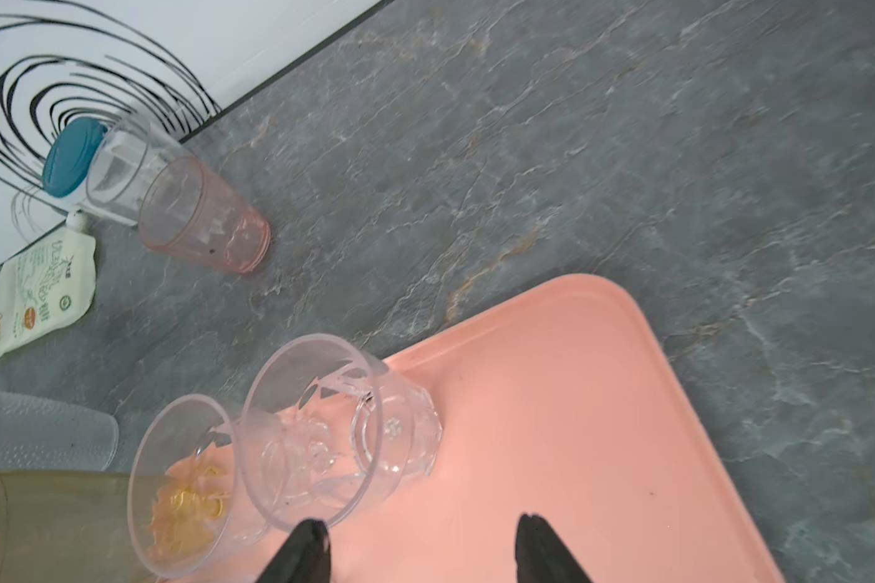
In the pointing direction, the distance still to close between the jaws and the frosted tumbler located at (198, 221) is 242 millimeters.
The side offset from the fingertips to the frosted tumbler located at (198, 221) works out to 161 millimeters left.
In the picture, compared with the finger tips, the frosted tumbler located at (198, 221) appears higher.
